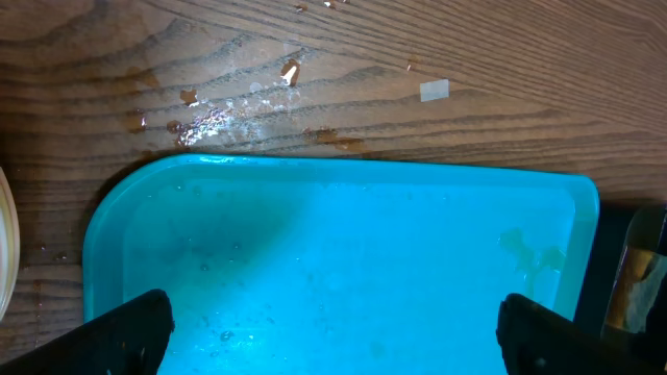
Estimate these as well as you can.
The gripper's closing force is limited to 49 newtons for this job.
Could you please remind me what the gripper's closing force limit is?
49 newtons
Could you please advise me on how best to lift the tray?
Grip it firmly by the rim and keep it level, as its surface looks wet and may be slippery.
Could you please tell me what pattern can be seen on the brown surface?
It has a dark, streaky wood grain pattern.
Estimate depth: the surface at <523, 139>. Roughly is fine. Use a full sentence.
The surface at <523, 139> appears at a camera distance of 28 cm.
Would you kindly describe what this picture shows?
A blue tray with droplets on it rests on a wet wooden surface, with two dark gripper fingers at the bottom, a small pale scrap near the top, and other items partly visible at the sides.
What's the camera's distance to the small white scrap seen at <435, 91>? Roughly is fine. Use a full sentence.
From the lens, the small white scrap seen at <435, 91> is about 23 cm away.
